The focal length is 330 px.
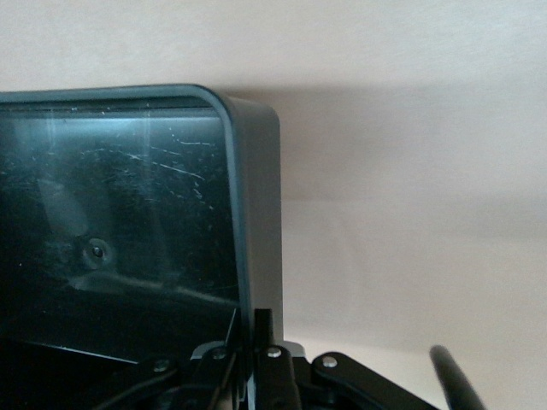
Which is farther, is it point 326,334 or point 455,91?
point 326,334

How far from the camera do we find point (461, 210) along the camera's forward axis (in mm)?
272

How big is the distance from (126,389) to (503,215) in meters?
0.288

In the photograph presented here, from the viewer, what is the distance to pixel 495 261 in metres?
0.283

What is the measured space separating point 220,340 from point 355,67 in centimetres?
22.5

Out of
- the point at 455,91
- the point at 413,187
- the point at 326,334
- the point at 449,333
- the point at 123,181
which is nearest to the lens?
the point at 123,181

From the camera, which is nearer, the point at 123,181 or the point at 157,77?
the point at 123,181

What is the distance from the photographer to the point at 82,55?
28.7 cm

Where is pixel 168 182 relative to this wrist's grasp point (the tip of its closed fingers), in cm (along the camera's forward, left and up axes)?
(4.6, 5.7, 7.5)

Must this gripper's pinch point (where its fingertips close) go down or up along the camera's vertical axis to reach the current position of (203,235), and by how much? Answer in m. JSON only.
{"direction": "up", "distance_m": 0.041}

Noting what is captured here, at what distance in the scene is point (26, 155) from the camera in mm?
224

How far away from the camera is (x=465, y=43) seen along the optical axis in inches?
8.84

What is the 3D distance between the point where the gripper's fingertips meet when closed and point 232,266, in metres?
0.062

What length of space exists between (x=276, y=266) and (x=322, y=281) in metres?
0.163

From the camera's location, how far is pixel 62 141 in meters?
0.214

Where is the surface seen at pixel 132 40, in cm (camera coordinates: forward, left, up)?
(27.4, 12.0, 13.9)

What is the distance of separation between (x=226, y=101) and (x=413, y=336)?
0.317 meters

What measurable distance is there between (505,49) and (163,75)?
0.843 ft

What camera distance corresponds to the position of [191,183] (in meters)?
0.207

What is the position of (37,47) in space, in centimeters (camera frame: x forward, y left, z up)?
(28.7, 20.9, 13.9)

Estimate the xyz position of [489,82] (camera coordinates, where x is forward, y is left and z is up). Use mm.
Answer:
(231, -151, 87)

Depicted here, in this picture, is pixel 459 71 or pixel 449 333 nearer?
pixel 459 71

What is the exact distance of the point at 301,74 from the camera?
256mm

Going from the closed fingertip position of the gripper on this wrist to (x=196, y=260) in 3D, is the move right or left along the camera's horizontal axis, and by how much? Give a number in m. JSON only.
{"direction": "left", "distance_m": 0.043}

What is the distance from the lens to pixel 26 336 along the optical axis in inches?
10.32

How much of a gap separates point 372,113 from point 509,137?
0.332ft

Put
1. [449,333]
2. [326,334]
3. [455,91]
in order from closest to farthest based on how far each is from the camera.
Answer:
1. [455,91]
2. [449,333]
3. [326,334]
